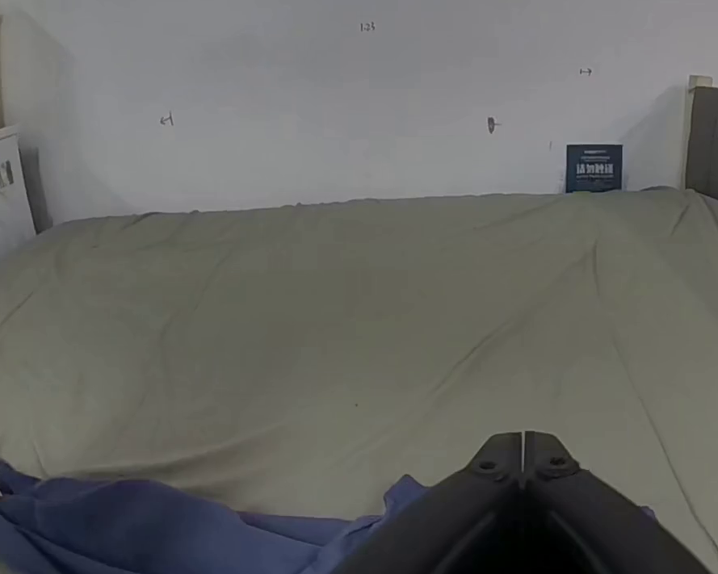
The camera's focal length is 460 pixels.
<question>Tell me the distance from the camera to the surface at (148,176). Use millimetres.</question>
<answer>~1423 mm.</answer>
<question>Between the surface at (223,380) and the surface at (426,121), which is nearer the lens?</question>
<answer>The surface at (223,380).</answer>
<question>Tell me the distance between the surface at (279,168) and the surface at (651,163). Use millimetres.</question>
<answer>~1129 mm.</answer>
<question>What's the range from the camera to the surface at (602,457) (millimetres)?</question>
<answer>~356 mm.</answer>
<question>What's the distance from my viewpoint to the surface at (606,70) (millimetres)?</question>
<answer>~1058 mm.</answer>
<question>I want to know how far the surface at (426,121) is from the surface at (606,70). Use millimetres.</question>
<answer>~546 mm.</answer>
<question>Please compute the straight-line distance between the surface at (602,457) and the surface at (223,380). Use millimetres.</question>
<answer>~428 mm.</answer>
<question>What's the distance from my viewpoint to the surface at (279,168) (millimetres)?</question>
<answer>~1341 mm.</answer>
